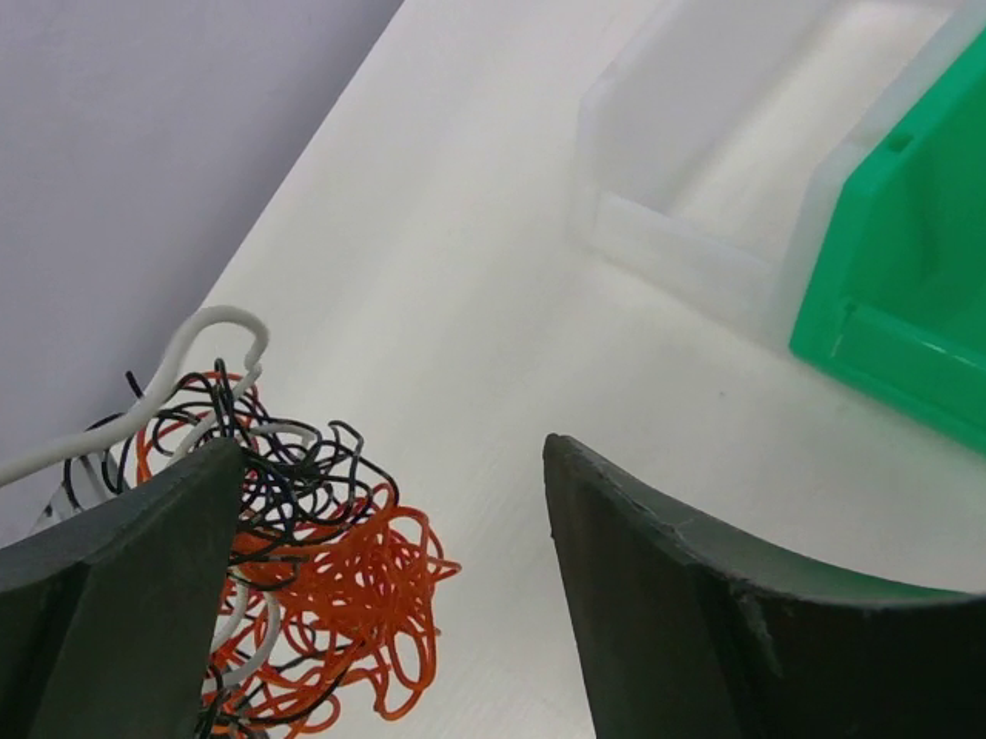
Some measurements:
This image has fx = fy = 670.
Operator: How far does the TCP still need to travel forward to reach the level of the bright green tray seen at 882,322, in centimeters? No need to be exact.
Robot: 6 centimeters
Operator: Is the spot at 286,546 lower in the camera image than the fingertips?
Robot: yes
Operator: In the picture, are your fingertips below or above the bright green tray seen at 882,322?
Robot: below
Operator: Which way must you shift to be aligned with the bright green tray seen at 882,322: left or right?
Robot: right
